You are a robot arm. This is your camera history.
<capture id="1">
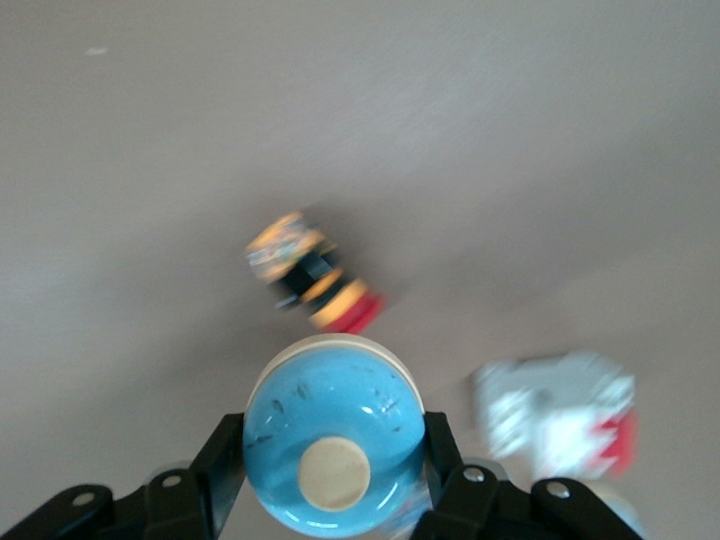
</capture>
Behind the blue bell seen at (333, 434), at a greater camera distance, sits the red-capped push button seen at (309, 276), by 119 mm.
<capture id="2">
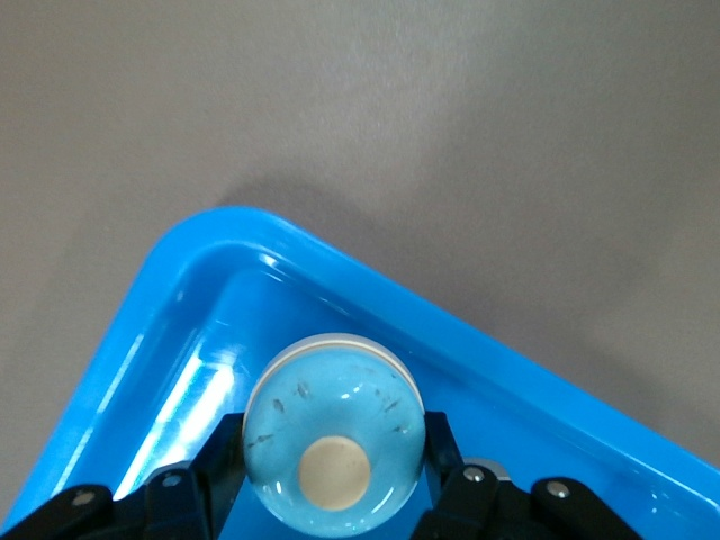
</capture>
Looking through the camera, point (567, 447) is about 194 mm away.
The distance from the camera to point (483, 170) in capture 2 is 183 mm.
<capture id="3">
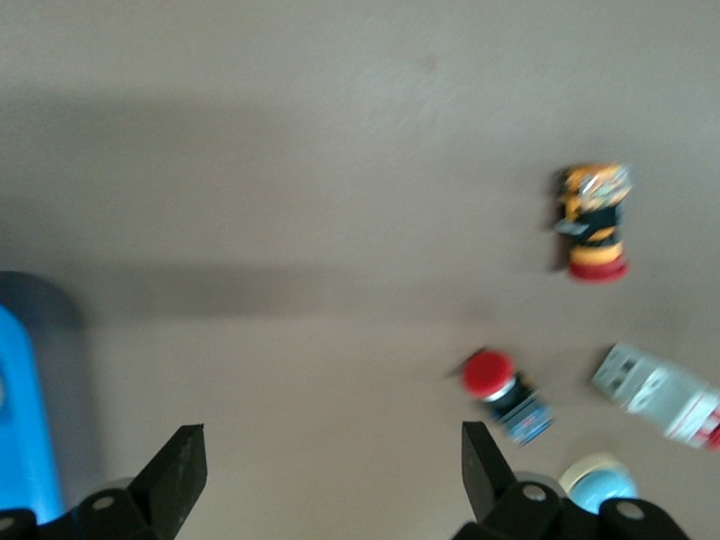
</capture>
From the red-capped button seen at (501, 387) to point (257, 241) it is 199 mm.
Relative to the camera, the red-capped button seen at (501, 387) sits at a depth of 312 mm.
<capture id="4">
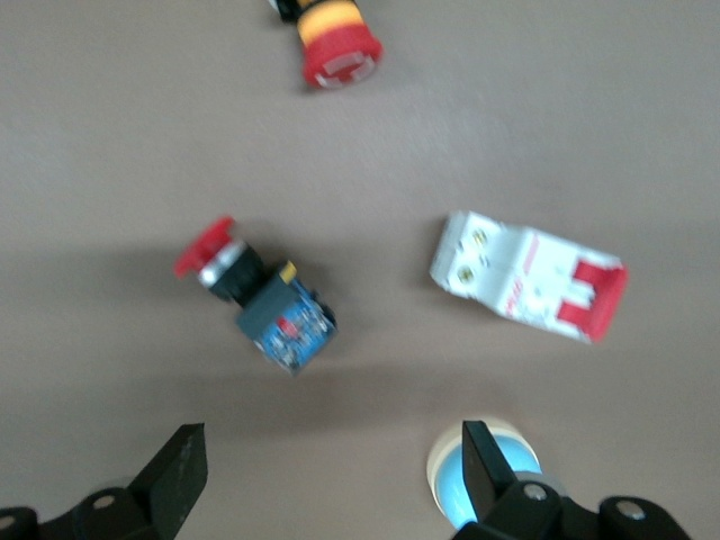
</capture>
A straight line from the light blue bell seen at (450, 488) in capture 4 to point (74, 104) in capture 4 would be 272 mm long.
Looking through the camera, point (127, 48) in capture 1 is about 234 mm away.
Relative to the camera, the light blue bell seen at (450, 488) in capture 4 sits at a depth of 227 mm.
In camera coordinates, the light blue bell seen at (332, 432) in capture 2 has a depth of 122 mm.
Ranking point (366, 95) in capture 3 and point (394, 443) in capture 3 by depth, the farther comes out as point (394, 443) in capture 3.
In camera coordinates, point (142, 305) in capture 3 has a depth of 274 mm.
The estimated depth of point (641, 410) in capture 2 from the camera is 197 mm.
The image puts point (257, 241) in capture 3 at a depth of 274 mm.
